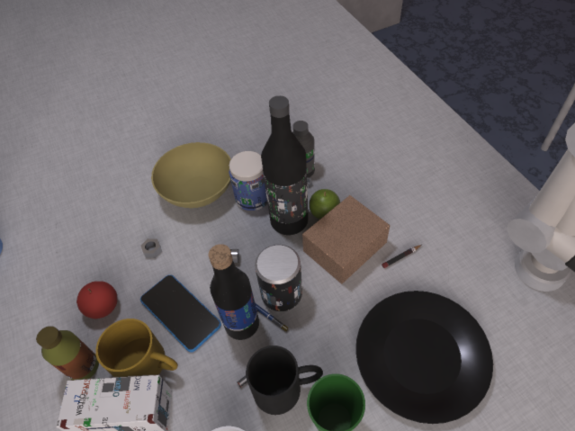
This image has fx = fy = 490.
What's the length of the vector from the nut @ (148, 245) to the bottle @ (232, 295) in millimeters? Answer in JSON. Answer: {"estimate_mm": 304}
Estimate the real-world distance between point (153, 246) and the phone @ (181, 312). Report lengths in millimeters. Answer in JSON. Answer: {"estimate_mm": 162}
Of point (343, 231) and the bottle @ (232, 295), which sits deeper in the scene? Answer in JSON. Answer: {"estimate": "point (343, 231)"}
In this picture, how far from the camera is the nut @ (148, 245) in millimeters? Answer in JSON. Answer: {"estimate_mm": 943}
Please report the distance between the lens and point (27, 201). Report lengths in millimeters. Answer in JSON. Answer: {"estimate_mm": 1034}
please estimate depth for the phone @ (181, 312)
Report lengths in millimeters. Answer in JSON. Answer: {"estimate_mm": 856}
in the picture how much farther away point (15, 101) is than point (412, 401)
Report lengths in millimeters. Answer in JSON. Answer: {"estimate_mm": 480}
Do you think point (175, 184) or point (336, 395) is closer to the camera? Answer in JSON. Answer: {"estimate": "point (336, 395)"}
